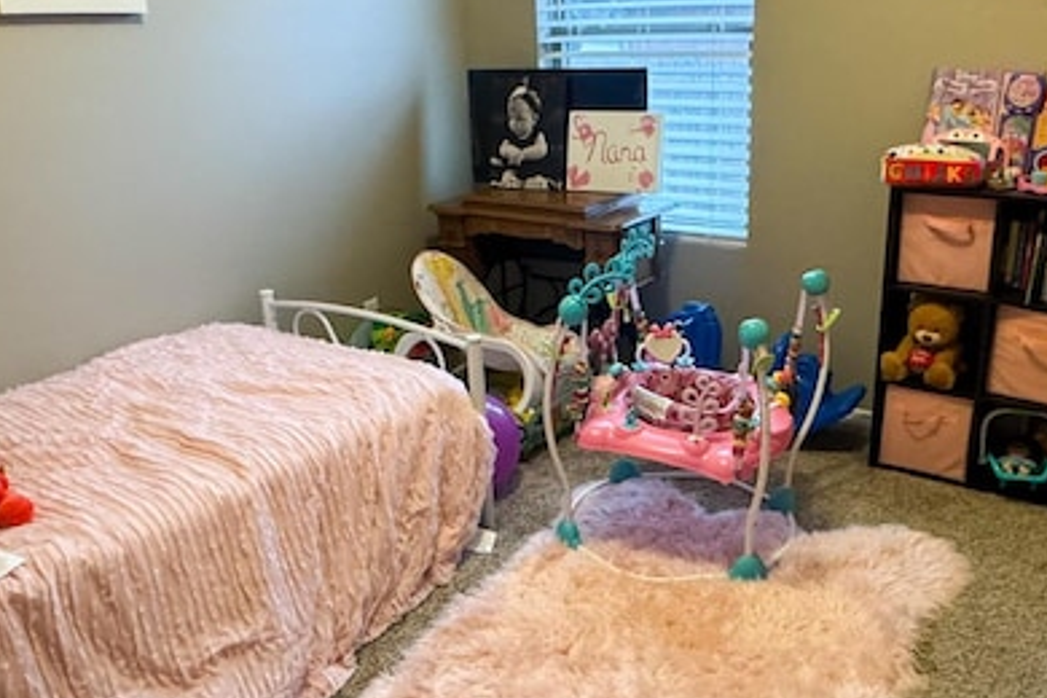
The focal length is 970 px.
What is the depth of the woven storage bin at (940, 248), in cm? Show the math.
Edges: (897, 242), (993, 242)
Physical size ~ 28.2 cm
Apparent size = 993 - 897 = 96 px
Depth = focal length * physical size / apparent size = 970 * 28.2 / 96 = 284.9 cm
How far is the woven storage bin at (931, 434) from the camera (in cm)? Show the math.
Edges: (880, 424), (971, 440)
Physical size ~ 28.6 cm
Apparent size = sqrt((971 - 880)**2 + (440 - 424)**2) = 92 px
Depth = focal length * physical size / apparent size = 970 * 28.6 / 92 = 301.5 cm
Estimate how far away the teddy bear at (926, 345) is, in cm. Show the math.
Edges: (925, 298), (925, 387)
Physical size ~ 27.2 cm
Apparent size = 387 - 298 = 89 px
Depth = focal length * physical size / apparent size = 970 * 27.2 / 89 = 296.4 cm
